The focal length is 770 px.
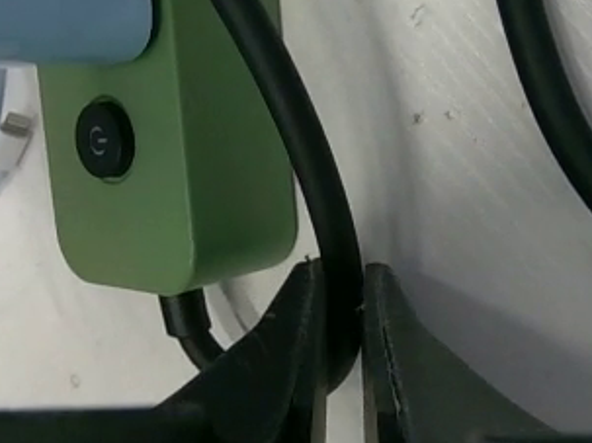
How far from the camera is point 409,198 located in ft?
0.47

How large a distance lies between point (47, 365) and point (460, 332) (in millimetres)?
148

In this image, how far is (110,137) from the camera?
0.487ft

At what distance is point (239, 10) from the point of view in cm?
11.8

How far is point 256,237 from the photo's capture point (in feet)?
0.50

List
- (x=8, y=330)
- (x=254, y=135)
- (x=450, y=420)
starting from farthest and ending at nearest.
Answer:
(x=8, y=330)
(x=254, y=135)
(x=450, y=420)

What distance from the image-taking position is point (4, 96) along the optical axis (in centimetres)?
23.3

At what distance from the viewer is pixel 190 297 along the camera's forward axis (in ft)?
0.54

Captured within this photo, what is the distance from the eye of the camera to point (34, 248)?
0.24 meters

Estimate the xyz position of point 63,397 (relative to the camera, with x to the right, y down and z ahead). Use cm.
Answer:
(-7.0, 5.3, 23.9)

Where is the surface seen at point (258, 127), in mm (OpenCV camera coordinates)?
(-7, -18, 150)

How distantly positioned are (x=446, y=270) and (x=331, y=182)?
0.03m

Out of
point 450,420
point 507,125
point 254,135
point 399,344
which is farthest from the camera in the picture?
point 254,135

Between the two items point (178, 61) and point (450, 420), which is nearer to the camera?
point (450, 420)

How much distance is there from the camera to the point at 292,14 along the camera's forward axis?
154 mm

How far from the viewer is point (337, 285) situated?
132 mm

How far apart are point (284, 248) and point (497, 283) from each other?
1.83 inches

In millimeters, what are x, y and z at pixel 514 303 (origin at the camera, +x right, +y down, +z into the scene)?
(38, 14, 133)

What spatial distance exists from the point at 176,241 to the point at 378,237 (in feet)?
0.13

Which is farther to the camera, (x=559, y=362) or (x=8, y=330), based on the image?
(x=8, y=330)

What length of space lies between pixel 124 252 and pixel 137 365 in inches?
2.55

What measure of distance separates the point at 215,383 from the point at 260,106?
7.3 cm

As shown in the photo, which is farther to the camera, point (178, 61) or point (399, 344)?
point (178, 61)
